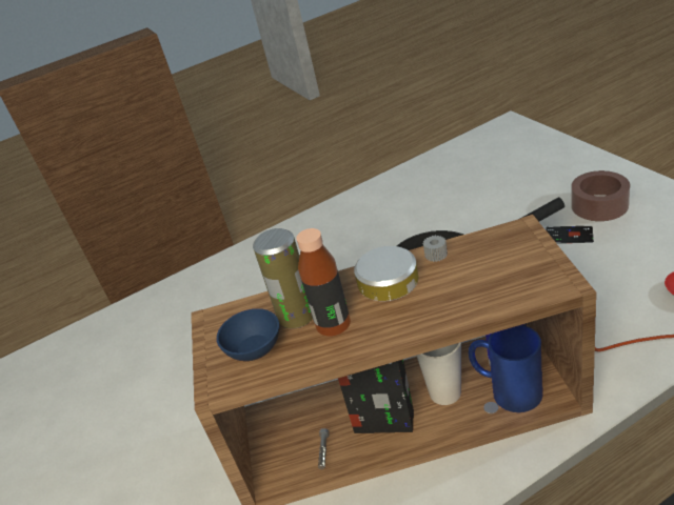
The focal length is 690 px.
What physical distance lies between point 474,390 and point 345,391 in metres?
0.211

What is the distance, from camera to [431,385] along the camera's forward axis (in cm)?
101.7

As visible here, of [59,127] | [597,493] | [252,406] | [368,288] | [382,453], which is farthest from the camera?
[59,127]

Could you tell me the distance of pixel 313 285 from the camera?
84.3 centimetres

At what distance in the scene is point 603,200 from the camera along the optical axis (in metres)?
1.308

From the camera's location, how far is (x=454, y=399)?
3.391ft

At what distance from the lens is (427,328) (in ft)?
2.848

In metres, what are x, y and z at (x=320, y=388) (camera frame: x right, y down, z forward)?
(-0.026, 0.221, 1.115)

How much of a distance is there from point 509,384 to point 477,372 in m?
0.108

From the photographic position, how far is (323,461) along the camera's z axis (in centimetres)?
98.9

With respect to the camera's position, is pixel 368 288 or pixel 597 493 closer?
pixel 368 288

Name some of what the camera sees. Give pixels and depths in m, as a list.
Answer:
- can (387, 274): 0.914 m
- cup (442, 374): 0.987 m
- card (571, 234): 1.323 m
- bottle (321, 284): 0.841 m

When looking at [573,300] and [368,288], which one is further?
[368,288]

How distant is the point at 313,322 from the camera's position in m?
0.921

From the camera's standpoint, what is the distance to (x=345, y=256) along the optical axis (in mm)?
1413

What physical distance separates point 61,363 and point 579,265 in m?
0.992

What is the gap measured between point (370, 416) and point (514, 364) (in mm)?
220

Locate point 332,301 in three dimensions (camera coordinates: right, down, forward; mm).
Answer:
(-6, 61, 860)
